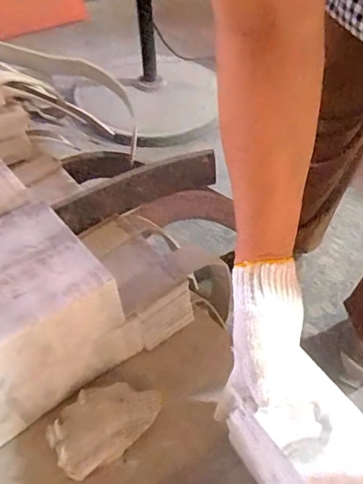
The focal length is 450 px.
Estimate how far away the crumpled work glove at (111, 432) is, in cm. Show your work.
Opposite edges: (68, 477), (154, 391)
Real size ≈ 13.6 cm
Size in pixels = √((154 - 68)² + (477 - 391)²) = 122 px
Distance = focal length · real size / size in pixels = 450 · 13.6 / 122 = 50.2 cm
